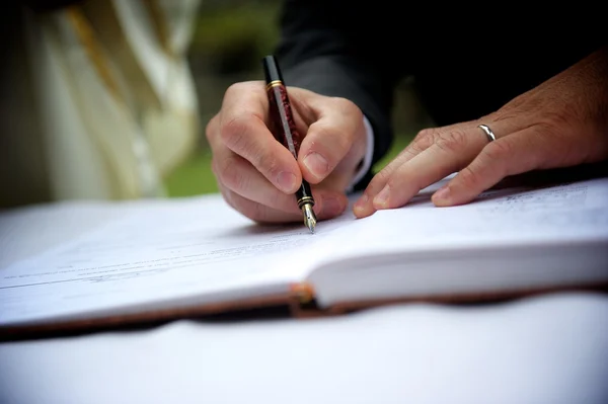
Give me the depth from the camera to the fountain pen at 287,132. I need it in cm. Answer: 45.9 cm
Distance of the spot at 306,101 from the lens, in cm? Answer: 50.7 cm
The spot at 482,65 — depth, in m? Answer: 0.579 m
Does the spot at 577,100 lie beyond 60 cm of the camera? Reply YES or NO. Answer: NO
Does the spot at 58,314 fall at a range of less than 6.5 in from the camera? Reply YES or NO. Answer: NO
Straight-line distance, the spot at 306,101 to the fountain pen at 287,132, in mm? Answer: 57 mm
